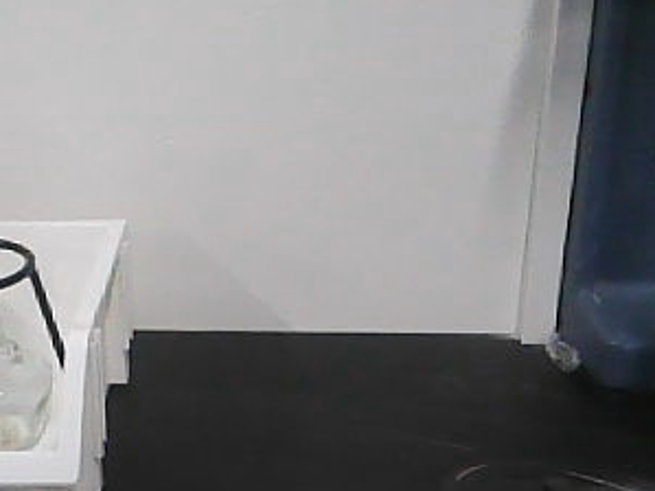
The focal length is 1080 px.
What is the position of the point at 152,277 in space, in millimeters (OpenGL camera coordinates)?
(-135, -25, -829)

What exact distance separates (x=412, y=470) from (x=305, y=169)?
0.244m

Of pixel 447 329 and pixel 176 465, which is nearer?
pixel 176 465

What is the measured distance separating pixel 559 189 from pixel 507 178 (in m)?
0.038

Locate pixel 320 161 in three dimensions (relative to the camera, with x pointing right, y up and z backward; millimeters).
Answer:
(-5, 62, -799)

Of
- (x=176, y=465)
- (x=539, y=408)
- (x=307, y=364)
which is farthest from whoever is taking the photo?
(x=307, y=364)

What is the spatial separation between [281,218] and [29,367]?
0.238 metres

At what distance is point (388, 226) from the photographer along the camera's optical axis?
821mm

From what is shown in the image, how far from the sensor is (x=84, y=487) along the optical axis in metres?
0.612

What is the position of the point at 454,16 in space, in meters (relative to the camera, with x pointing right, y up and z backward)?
(0.087, 0.158, -0.765)

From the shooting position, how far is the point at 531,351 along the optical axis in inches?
32.39

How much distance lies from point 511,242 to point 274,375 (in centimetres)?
20.8

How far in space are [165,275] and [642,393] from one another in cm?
35.5

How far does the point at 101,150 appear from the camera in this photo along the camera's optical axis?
31.01 inches

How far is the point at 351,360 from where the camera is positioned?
2.636ft

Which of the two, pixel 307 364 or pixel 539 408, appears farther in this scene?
pixel 307 364

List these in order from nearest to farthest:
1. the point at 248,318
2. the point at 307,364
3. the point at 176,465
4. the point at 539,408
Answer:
the point at 176,465
the point at 539,408
the point at 307,364
the point at 248,318

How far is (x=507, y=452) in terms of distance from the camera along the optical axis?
27.28 inches

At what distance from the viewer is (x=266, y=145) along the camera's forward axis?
79.3 cm

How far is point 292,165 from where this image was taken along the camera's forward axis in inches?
31.47

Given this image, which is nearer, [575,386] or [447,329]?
[575,386]

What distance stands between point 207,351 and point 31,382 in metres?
0.180

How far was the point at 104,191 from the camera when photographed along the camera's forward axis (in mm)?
800
